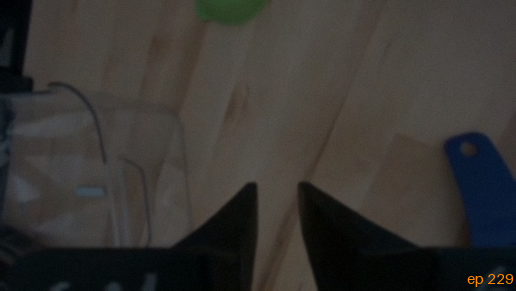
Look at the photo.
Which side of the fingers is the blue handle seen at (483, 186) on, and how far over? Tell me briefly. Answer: Roughly 15.2 cm right for the blue handle seen at (483, 186).
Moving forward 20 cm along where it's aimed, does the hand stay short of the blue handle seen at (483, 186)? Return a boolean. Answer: false
